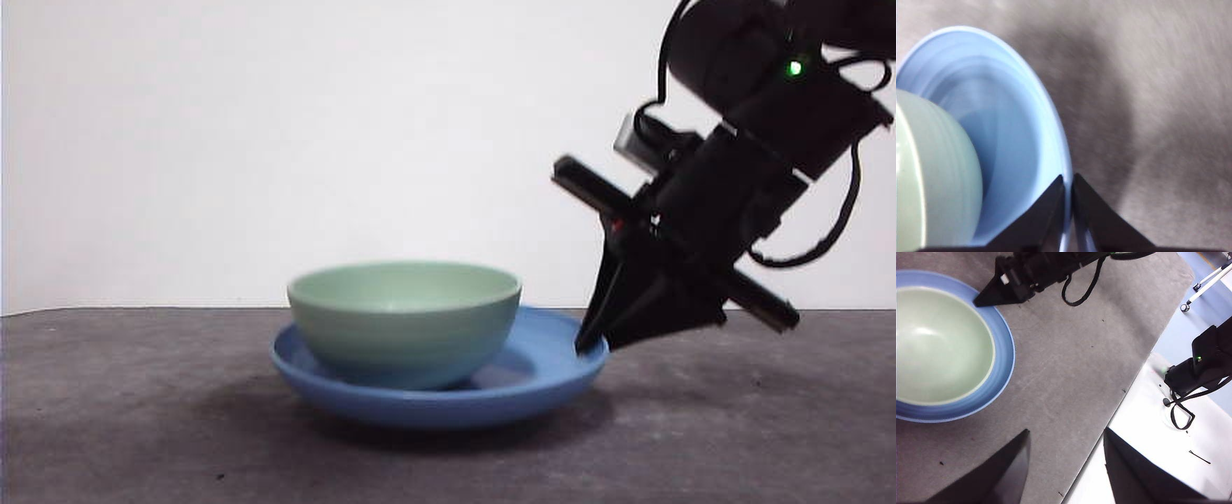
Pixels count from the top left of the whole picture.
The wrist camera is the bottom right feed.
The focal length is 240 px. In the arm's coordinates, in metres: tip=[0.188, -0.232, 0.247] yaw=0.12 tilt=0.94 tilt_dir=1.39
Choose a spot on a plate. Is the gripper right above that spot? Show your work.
Plate: at (1004, 357)
Where the gripper would land: (1002, 484)
Gap right in the image: about -0.025 m
Gap up in the image: about 0.156 m
Image right, in the arm's axes = (cos(yaw), sin(yaw)) = (cos(0.12), sin(0.12)) = (0.993, 0.120)
Image up, in the arm's axes = (-sin(yaw), cos(yaw)) = (-0.120, 0.993)
Move = gap right * image right + gap up * image up = -0.025 * (0.993, 0.120) + 0.156 * (-0.120, 0.993) = (-0.044, 0.152) m
New position = tip + move = (0.188, -0.232) + (-0.044, 0.152) = (0.144, -0.080) m
Distance to move = sqrt((-0.044)^2 + 0.152^2) = 0.158 m
Lined up (within 0.02 m)? 0.158 >= 0.02, so no
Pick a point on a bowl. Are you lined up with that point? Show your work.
Bowl: at (939, 346)
Where the gripper would land: (1002, 484)
Gap right in the image: about -0.109 m
Gap up in the image: about 0.159 m
Image right, in the arm's axes = (cos(yaw), sin(yaw)) = (cos(0.12), sin(0.12)) = (0.993, 0.120)
Image up, in the arm's axes = (-sin(yaw), cos(yaw)) = (-0.120, 0.993)
Move = gap right * image right + gap up * image up = -0.109 * (0.993, 0.120) + 0.159 * (-0.120, 0.993) = (-0.127, 0.145) m
New position = tip + move = (0.188, -0.232) + (-0.127, 0.145) = (0.061, -0.087) m
Distance to move = sqrt((-0.127)^2 + 0.145^2) = 0.193 m
Lined up (within 0.02 m)? 0.193 >= 0.02, so no
